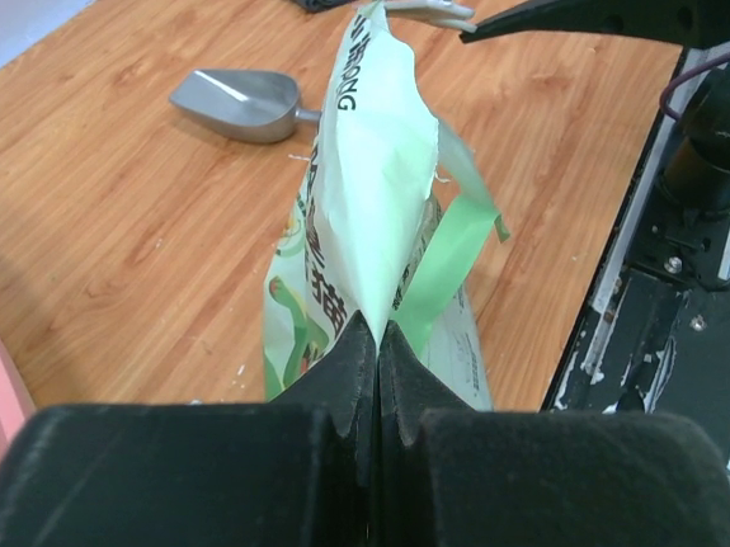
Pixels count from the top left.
the point at <425, 88> camera distance	54 cm
the point at <221, 198>/the point at <650, 345> closer to camera	the point at <650, 345>
direct distance the point at <425, 88>–the point at <611, 245>	26 cm
depth reading for the point at <160, 169>	50 cm
the point at <504, 145> z distance from camera	49 cm
distance from camera to the point at <611, 245>	42 cm
